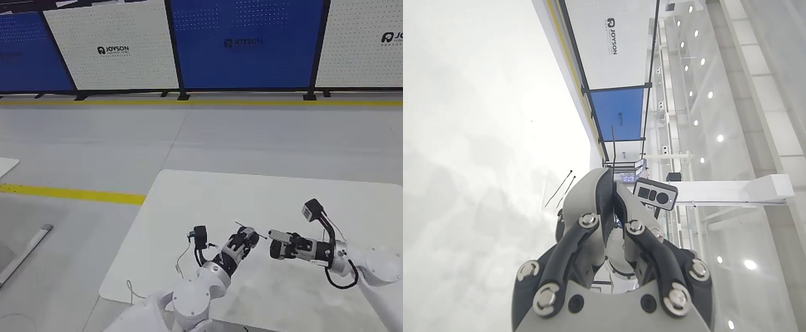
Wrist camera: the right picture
Query: In terms of depth, which comes first from the camera: the spot at (732, 121) or the spot at (506, 60)? Answer in a sentence.
Result: Of the spot at (732, 121) and the spot at (506, 60), the camera is closer to the spot at (506, 60).
Query: is the spot at (800, 287) behind the spot at (437, 65) depth-wise
Result: yes
Query: Estimate how far the spot at (800, 287) lies from the spot at (437, 65) in the physical scene. A rough figure will do. Answer in a sentence.
Result: Measured in 3D, the distance from the spot at (437, 65) to the spot at (800, 287) is 3.7 metres.
Query: how far away is the spot at (733, 200) from the camera in this shot
A rough figure will do. Answer in a sentence.
Result: Relative to the camera, the spot at (733, 200) sits at a depth of 2.6 metres.
Query: Is the spot at (497, 5) nearer to the point the photo was taken from than the spot at (738, 145)?
Result: yes
Query: Give an estimate of the distance between the spot at (733, 200) and the spot at (732, 121). A rough figure will do. Answer in a sentence.
Result: In the real scene, the spot at (733, 200) and the spot at (732, 121) are separated by 1.8 metres, point to point.
Query: Measure the spot at (738, 145) to the spot at (506, 60), straight line. A rough figure will do. Answer in a sentence.
Result: The spot at (738, 145) and the spot at (506, 60) are 4.0 metres apart.
